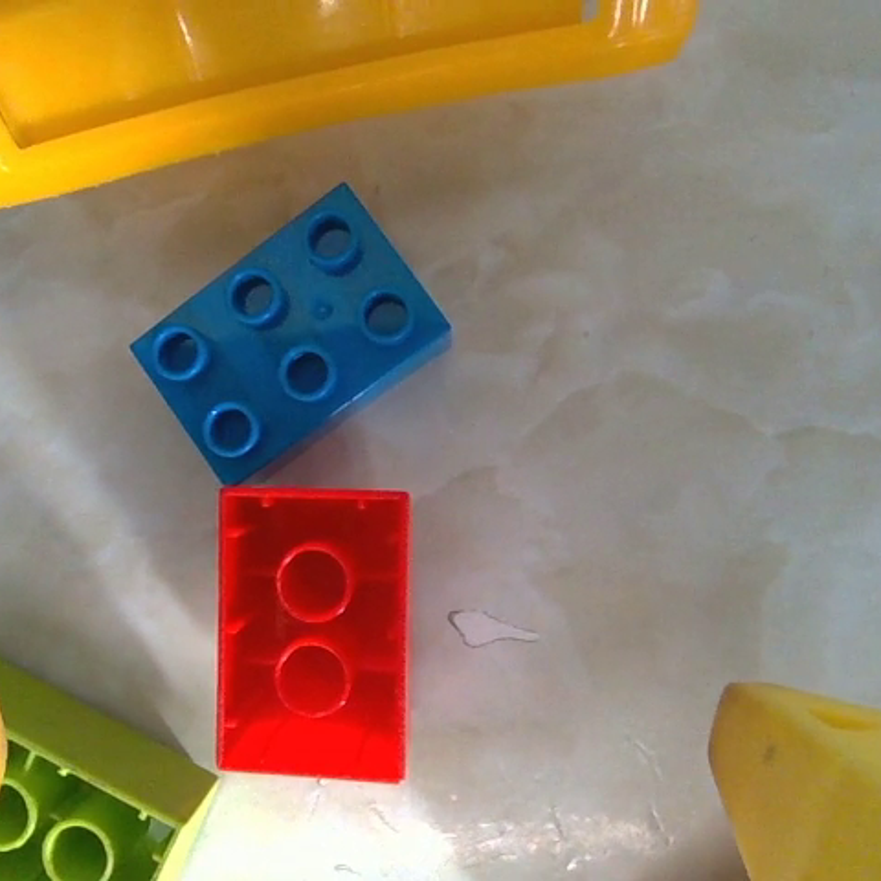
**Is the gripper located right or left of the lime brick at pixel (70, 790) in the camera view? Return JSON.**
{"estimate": "right"}

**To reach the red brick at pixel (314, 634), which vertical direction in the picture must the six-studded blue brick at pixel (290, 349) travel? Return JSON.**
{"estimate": "down"}

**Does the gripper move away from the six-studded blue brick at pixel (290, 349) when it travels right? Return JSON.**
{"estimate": true}

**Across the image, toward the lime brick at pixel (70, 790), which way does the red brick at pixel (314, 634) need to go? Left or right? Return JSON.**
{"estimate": "left"}

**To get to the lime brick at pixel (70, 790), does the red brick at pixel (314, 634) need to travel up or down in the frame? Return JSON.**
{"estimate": "down"}

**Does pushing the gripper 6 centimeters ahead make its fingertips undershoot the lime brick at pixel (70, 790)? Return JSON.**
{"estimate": false}

